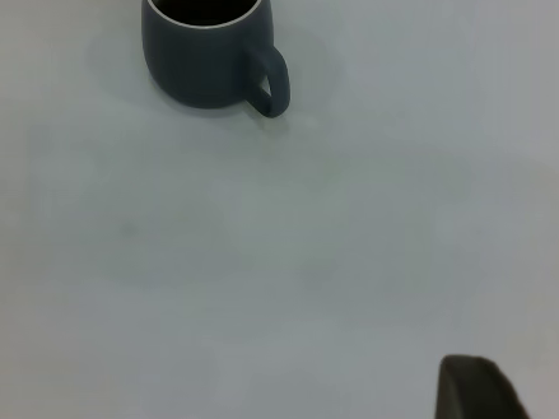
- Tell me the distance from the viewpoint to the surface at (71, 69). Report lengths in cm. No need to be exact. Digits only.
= 58
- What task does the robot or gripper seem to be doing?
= It may be about to reach for the mug, though the photo alone doesn't make the task certain.
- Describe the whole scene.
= A dark grey mug with a handle sits on a plain, pale surface near the top left, partly cut off by the edge of the photo. A dark, blurry shape, probably part of the gripper, shows at the bottom right. The rest of the surface is empty.
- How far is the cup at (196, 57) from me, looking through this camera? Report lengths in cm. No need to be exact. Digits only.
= 51
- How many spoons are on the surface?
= None in view.
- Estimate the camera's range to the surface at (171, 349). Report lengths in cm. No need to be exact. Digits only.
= 48
